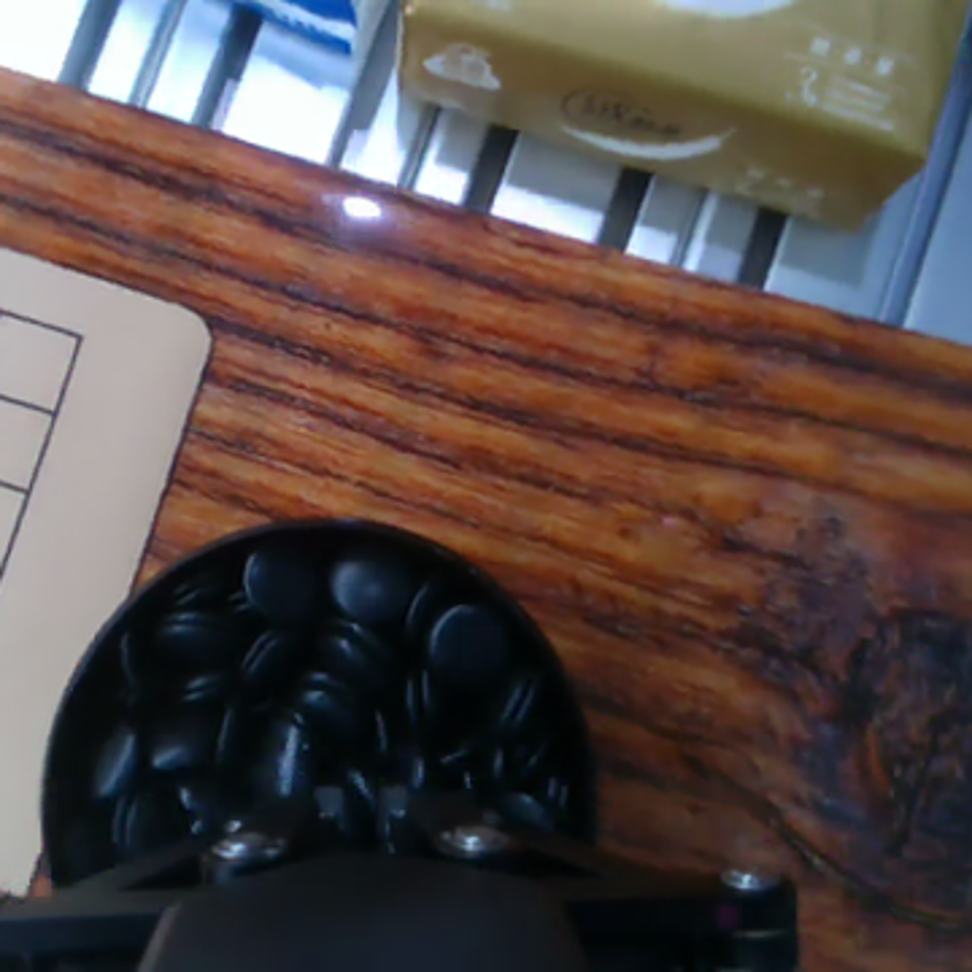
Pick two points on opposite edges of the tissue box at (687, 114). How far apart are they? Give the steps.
True span ≈ 11.4 cm
Edges: (476, 114), (935, 114)
Apparent span = 935 − 476 = 459 px
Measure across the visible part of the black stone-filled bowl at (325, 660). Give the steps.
True span ≈ 11.8 cm
Edges: (56, 714), (559, 670)
Apparent span = √((559 − 56)² + (714 − 670)²) = 505 px
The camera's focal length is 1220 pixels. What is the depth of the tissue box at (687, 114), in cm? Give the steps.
Distance = focal length × true span ÷ apparent span = 1220 × 11.4 ÷ 459 = 30.3 cm
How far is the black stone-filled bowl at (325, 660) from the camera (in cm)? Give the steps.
Distance = focal length × true span ÷ apparent span = 1220 × 11.8 ÷ 505 = 28.5 cm
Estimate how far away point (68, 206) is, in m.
0.343
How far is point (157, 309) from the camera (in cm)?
34.0
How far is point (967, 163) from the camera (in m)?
0.348
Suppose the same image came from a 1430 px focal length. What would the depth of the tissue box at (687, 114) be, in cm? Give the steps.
Distance = focal length × true span ÷ apparent span = 1430 × 11.4 ÷ 459 = 35.5 cm
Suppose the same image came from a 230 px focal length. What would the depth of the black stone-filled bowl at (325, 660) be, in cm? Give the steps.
Distance = focal length × true span ÷ apparent span = 230 × 11.8 ÷ 505 = 5.4 cm
